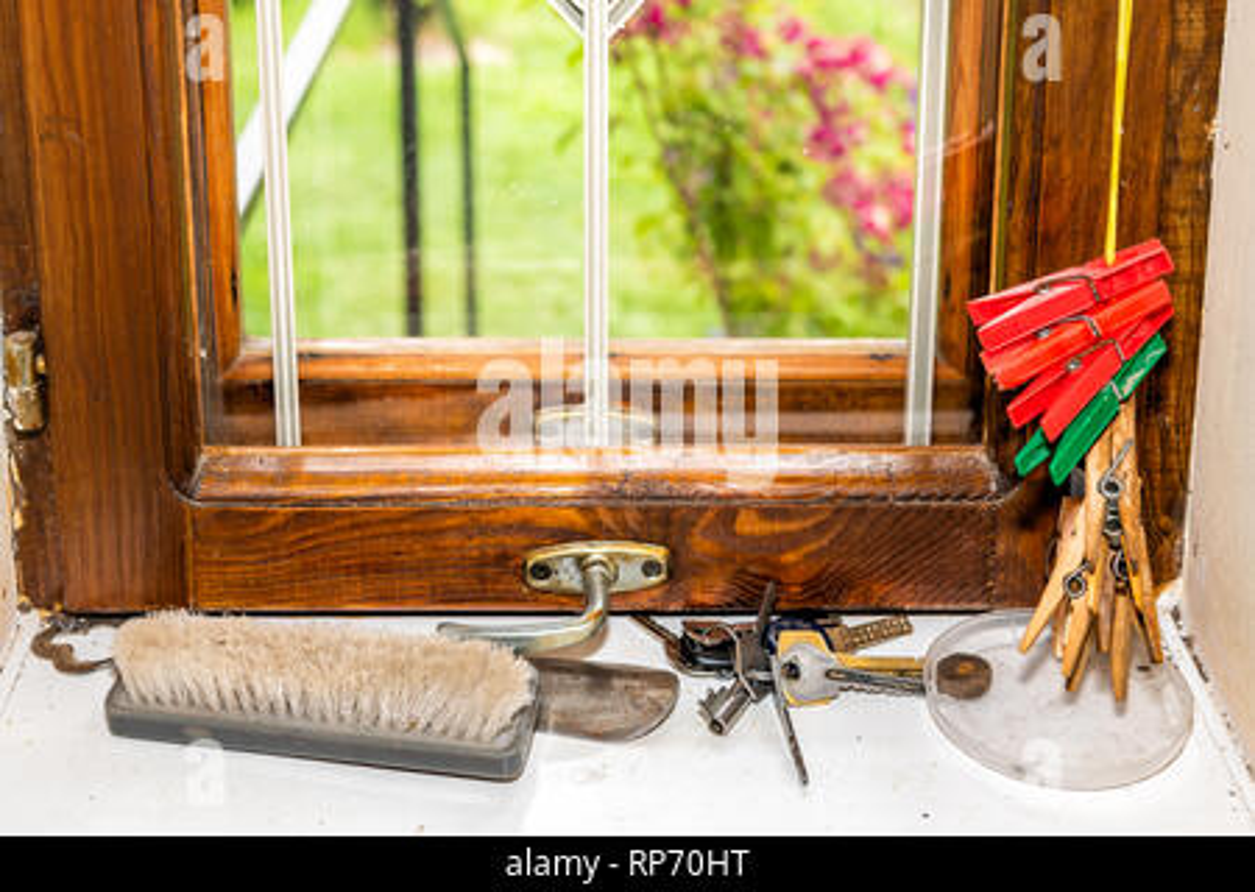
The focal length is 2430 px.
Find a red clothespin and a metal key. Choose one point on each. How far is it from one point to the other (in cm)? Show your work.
Red clothespin: pixel (1066, 294), depth ~ 82.6 cm
Metal key: pixel (840, 678), depth ~ 88.3 cm
Difference across the image ~ 15.4 cm
Depth difference = 88.3 - 82.6 = 5.7 cm
Total distance = sqrt(difference across the image**2 + depth difference**2) = sqrt(15.4**2 + 5.7**2) = 16.4 cm
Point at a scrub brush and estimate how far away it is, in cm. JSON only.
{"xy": [324, 692], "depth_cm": 83.9}
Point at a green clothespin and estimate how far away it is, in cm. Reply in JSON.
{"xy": [1103, 411], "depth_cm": 83.6}
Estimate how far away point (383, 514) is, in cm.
92.1
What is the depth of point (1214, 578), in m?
0.888
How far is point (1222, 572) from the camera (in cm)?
87.9
